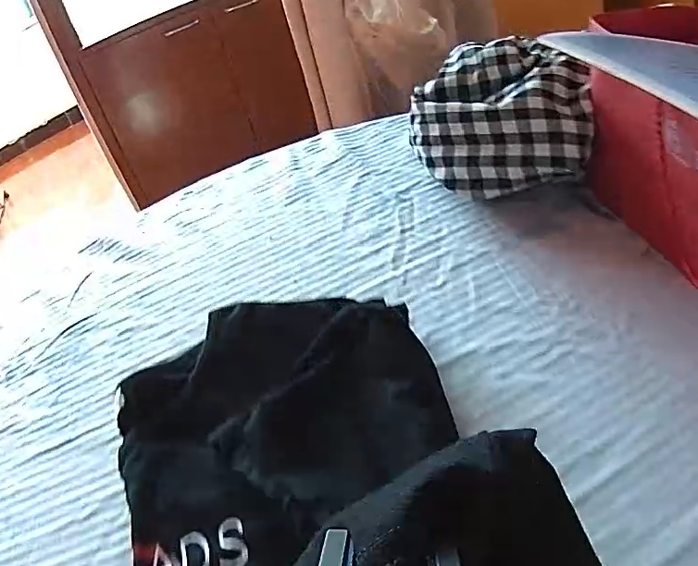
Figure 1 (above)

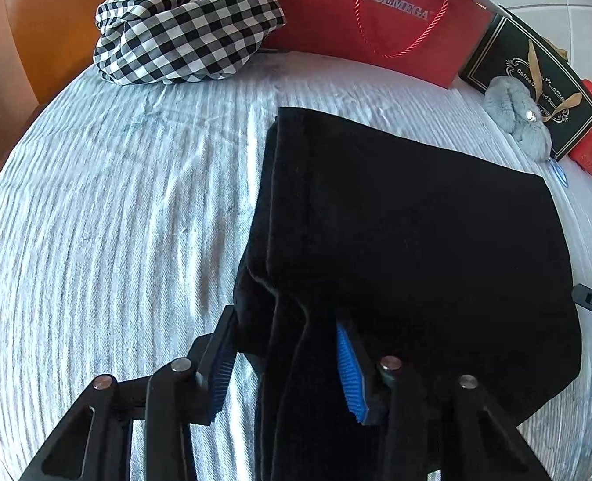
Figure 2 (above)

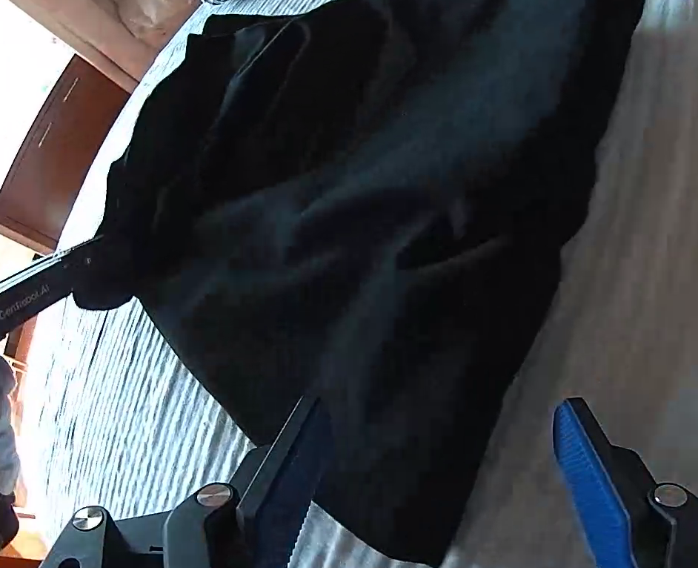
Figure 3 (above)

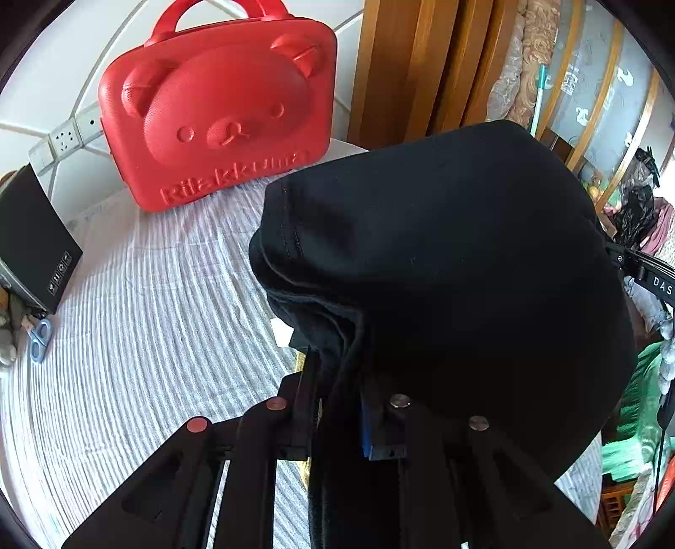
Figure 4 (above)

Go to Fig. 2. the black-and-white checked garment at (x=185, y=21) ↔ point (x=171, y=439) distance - 25 centimetres.
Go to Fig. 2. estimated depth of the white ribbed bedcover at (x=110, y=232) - 13 centimetres.
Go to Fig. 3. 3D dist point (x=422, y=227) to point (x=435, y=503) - 8 centimetres.
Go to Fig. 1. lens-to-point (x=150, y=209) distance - 54 centimetres.
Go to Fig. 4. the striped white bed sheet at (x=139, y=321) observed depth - 21 centimetres.
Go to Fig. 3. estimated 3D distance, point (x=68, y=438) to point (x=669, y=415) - 37 centimetres.
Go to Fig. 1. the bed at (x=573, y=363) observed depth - 29 centimetres.
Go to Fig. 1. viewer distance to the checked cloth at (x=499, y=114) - 38 centimetres.
